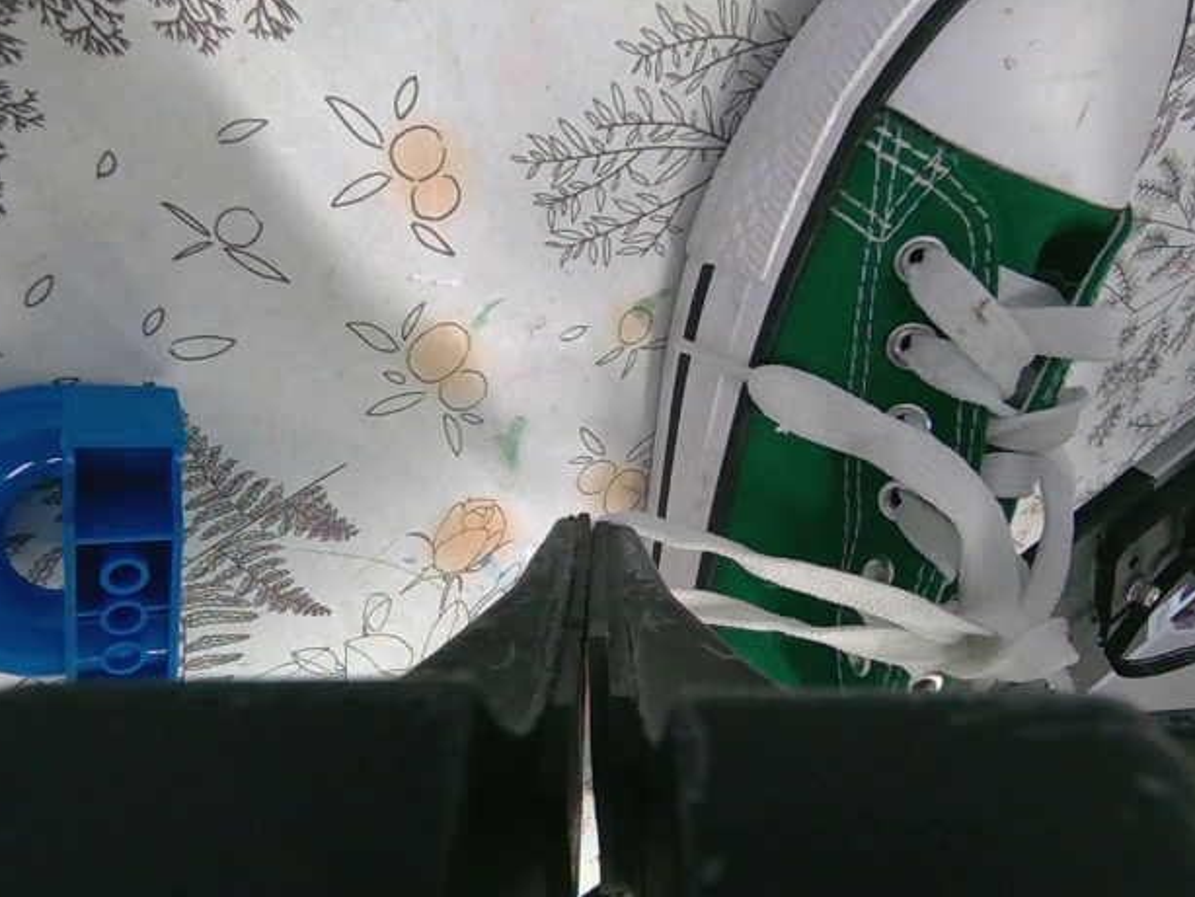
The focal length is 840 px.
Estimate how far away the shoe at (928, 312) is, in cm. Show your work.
True size: about 8.6 cm
Edge pixels: (686, 270), (1118, 346)
Apparent size = sqrt((1118 - 686)^2 + (346 - 270)^2) = 439 px
Distance = focal length * true size / apparent size = 840 * 8.6 / 439 = 16.5 cm
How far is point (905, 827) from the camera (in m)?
0.030
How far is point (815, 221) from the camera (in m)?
0.156
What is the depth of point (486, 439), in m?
0.174
